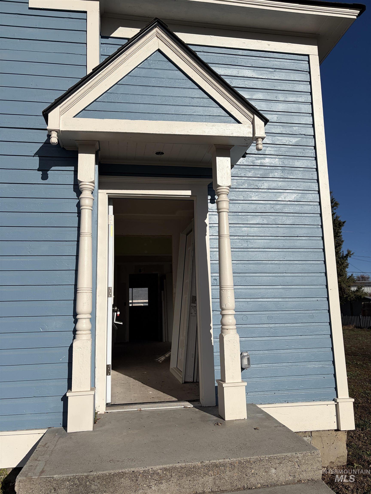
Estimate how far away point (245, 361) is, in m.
3.679
